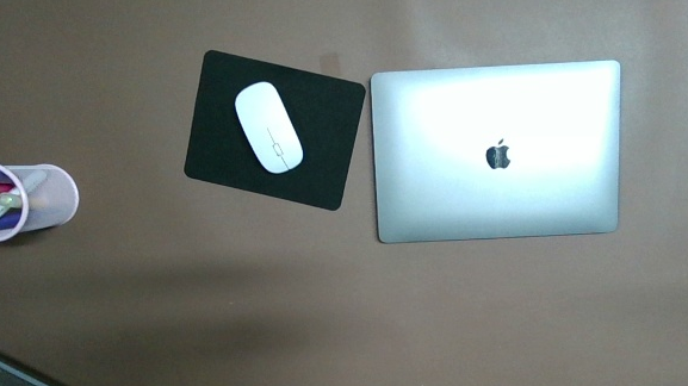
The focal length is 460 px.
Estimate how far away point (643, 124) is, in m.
0.569
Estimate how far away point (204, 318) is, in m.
0.623
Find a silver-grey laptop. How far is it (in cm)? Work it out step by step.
Position in the image: (490, 151)
Opposite edges: (374, 158), (618, 145)
Span in pixels = √((618 - 374)² + (158 - 145)²) = 244 px
Physical span ≈ 30.2 cm
Distance = focal length · physical span / span in pixels = 460 · 30.2 / 244 = 56.9 cm
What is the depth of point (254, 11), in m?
0.566
